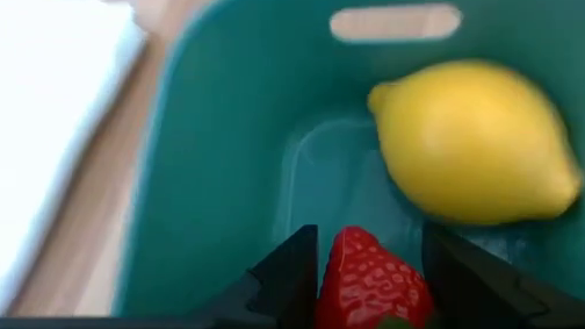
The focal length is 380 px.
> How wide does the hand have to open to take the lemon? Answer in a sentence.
It measures about 0.045 m.
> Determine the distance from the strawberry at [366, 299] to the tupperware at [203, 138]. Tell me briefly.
About 0.059 m, straight-line.
